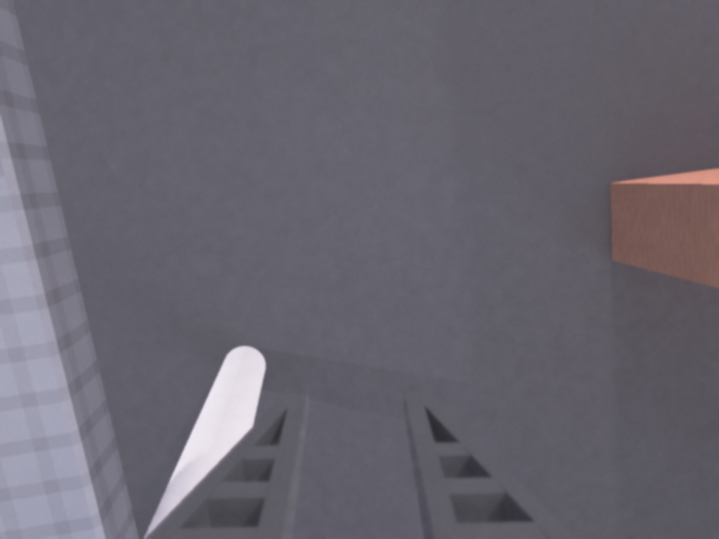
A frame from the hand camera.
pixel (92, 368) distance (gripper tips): 12.6cm
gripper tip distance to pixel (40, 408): 12.1cm
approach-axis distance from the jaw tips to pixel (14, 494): 4.8cm
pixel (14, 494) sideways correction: 11.4cm to the left
